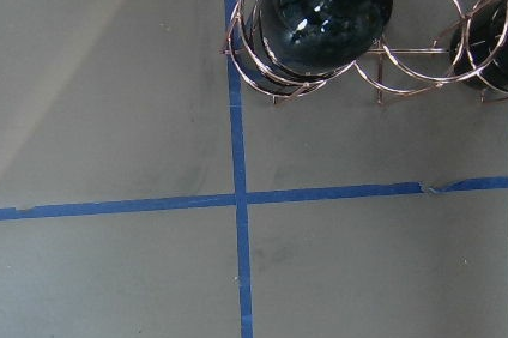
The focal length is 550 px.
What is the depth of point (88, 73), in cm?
45.4
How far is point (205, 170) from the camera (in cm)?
46.5
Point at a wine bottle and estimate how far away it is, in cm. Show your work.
Pixel: (326, 7)
Edge pixels: (260, 17), (389, 17)
Apparent size = 389 - 260 = 129 px
Actual size ≈ 6.9 cm
Distance = focal length × actual size / apparent size = 550 × 6.9 / 129 = 29.4 cm
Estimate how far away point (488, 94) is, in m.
0.459
